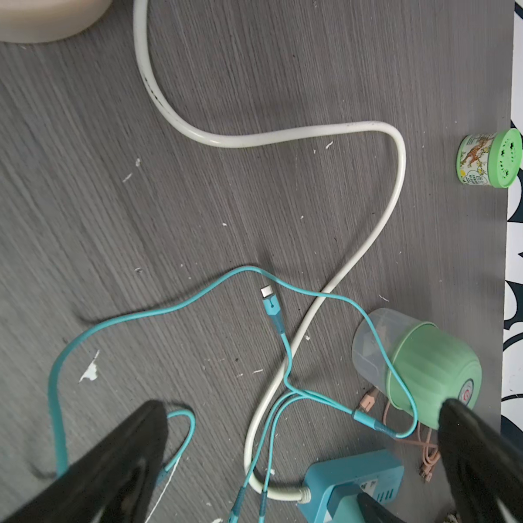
Operator: Current distance from fingertips to the loose teal plug at pixel (268, 294) (inches)?
Robot: Distance is 4.8 inches.
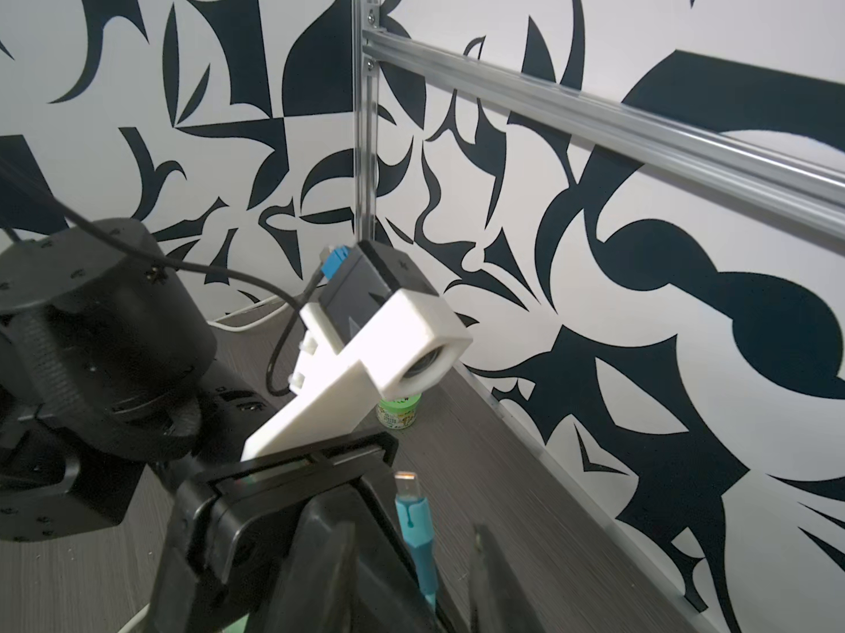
Operator: Current distance from fingertips to the teal plug at pixel (412, 515) (inches)?
Robot: Distance is 0.9 inches.
